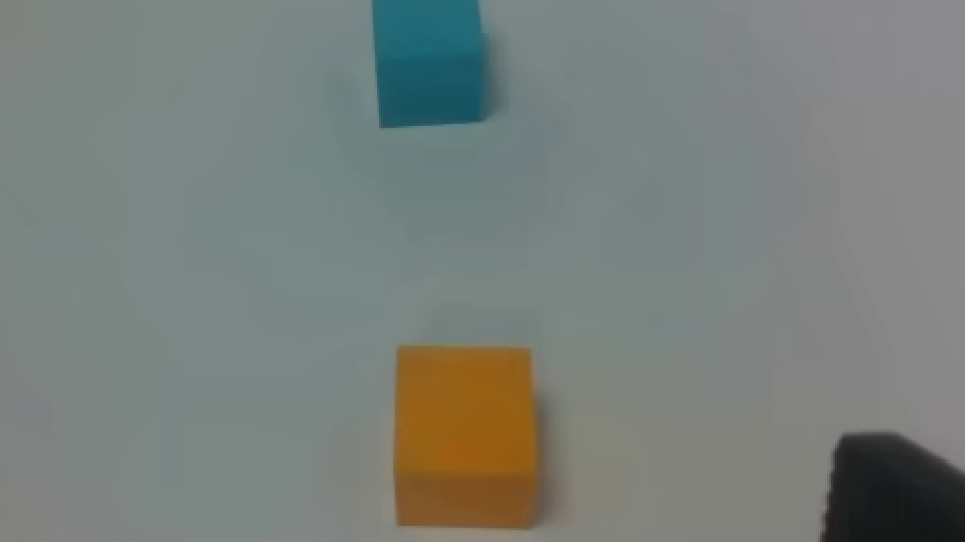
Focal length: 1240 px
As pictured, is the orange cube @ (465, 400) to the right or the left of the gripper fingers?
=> Right.
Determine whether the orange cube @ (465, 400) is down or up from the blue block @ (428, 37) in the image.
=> Down.
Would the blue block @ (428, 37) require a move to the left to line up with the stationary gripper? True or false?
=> True.
